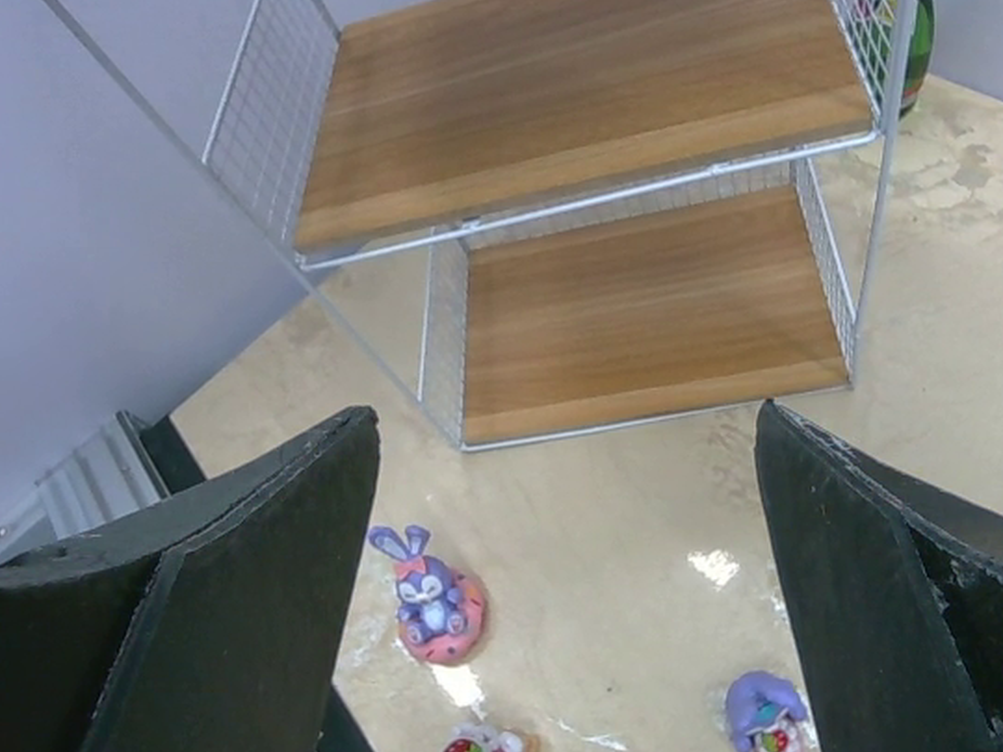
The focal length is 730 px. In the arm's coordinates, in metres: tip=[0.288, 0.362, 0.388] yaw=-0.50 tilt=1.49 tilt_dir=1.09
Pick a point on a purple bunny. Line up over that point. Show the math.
Purple bunny: pixel (429, 595)
Where the gripper would land: (727, 701)
Gap right in the picture ≈ -0.184 m
Gap up in the picture ≈ 0.064 m
Picture right, in the arm's axes = (cos(yaw), sin(yaw)) = (cos(-0.50), sin(-0.50)) = (0.878, -0.479)
Picture up, in the arm's axes = (-sin(yaw), cos(yaw)) = (0.479, 0.878)
Move = gap right * picture right + gap up * picture up = -0.184 * (0.878, -0.479) + 0.064 * (0.479, 0.878) = (-0.131, 0.144) m
Goal = tip + move = (0.288, 0.362) + (-0.131, 0.144) = (0.157, 0.506) m
Length of the move = sqrt((-0.131)^2 + 0.144^2) = 0.195 m
Lined up before the move (within 0.02 m)? 0.195 >= 0.02, so no
